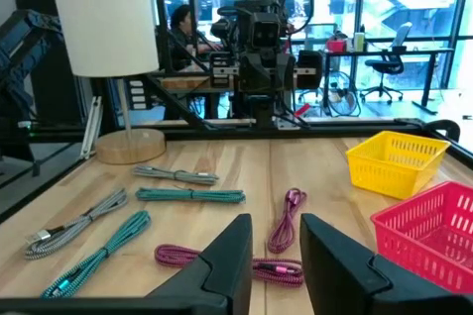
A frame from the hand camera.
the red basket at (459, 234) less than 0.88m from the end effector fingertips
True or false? true
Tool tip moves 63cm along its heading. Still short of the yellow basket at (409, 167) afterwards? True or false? false
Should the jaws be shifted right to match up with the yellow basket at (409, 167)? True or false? true
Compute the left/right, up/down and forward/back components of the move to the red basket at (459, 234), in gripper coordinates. 0.234m right / 0.140m down / 0.234m forward
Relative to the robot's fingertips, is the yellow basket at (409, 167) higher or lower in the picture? higher
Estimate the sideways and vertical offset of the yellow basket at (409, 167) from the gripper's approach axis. 0.205m right / 0.088m down
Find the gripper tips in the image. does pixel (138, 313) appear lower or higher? lower
